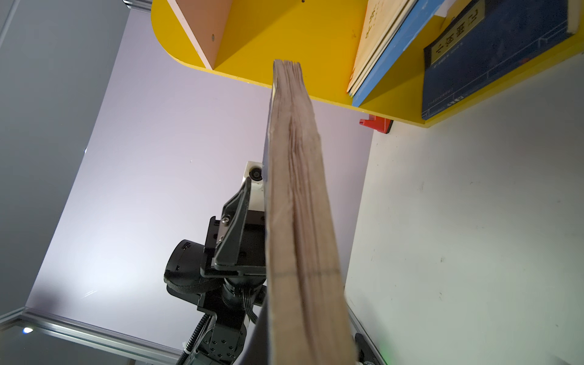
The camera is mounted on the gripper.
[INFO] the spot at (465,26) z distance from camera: 289 millimetres
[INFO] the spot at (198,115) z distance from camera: 709 millimetres
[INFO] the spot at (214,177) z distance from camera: 690 millimetres
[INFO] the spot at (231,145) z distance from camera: 700 millimetres
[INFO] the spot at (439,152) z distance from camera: 321 millimetres
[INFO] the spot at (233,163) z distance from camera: 694 millimetres
